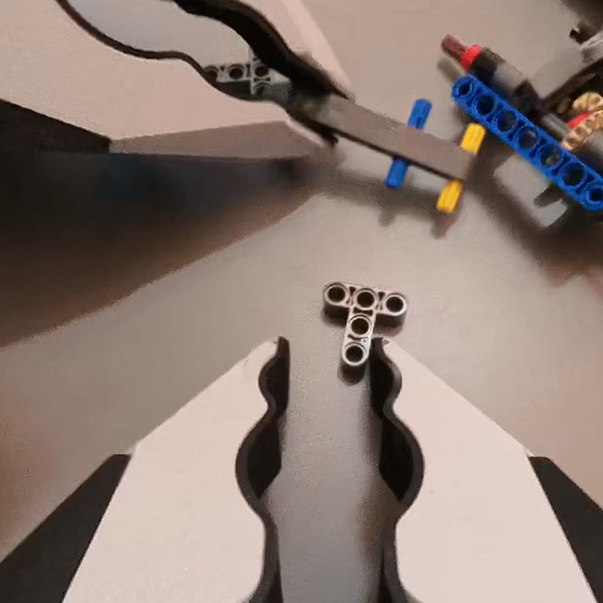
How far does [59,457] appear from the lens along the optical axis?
149 millimetres

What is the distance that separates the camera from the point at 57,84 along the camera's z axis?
13.1 cm

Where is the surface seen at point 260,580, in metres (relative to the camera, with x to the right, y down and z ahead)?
(-0.005, 0.036, 0.068)

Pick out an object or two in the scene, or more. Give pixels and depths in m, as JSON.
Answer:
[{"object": "T-piece", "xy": [362, 318], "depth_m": 0.156}]

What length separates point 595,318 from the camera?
0.506 ft

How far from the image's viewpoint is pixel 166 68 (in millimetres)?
140

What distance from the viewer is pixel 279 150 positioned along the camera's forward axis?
164 millimetres

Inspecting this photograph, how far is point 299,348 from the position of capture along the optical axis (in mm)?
158

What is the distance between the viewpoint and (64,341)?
0.538 feet

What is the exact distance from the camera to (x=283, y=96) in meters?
0.17

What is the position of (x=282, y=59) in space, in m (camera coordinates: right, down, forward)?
(-0.004, -0.058, 0.154)
